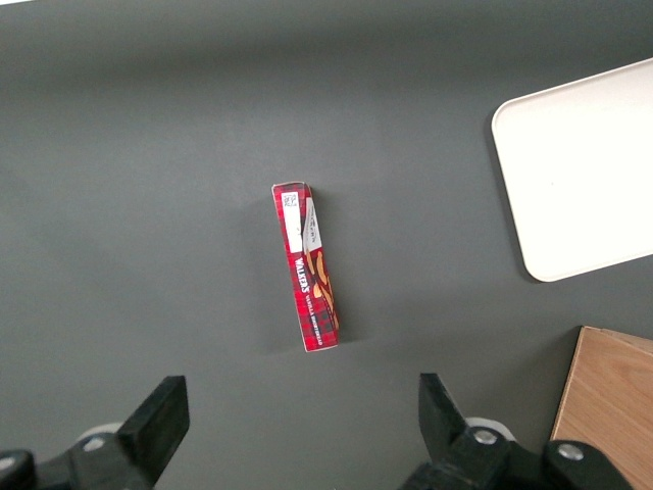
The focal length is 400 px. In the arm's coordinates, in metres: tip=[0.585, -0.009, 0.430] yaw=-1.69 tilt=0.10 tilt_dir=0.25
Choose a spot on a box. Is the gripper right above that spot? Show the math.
Box: at (293, 198)
Where the gripper would land: (330, 264)
Offset right in the image ≈ -0.042 m
Offset up in the image ≈ 0.093 m
Image right, in the arm's axes = (cos(yaw), sin(yaw)) = (cos(-1.69), sin(-1.69)) = (-0.119, -0.993)
Image up, in the arm's axes = (-sin(yaw), cos(yaw)) = (0.993, -0.119)
Move = offset right × image right + offset up × image up = -0.042 × (-0.119, -0.993) + 0.093 × (0.993, -0.119) = (0.097, 0.031) m
Target = tip + move = (0.585, -0.009) + (0.097, 0.031) = (0.682, 0.022) m
Distance to move = √(0.097² + 0.031²) = 0.102 m
Lined up (within 0.02 m)? 0.102 ≥ 0.02, so no
